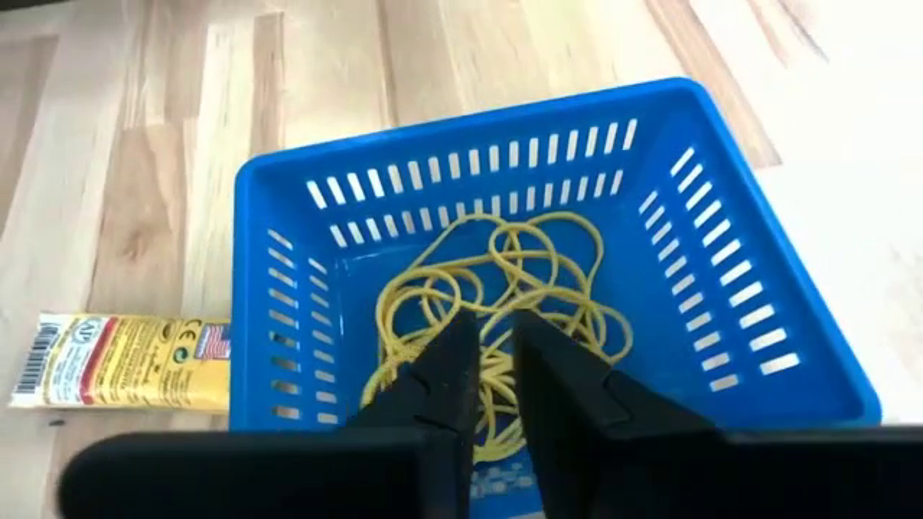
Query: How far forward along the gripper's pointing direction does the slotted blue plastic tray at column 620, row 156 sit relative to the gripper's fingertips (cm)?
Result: ~7.9 cm
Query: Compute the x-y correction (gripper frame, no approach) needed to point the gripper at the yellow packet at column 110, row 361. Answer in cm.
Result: 13.2 cm to the left, 3.6 cm down
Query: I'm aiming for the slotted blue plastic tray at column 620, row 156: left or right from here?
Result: right
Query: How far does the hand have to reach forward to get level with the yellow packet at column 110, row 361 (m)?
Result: ~0.043 m
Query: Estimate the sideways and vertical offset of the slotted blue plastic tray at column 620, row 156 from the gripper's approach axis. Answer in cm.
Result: 4.9 cm to the right, 2.9 cm up
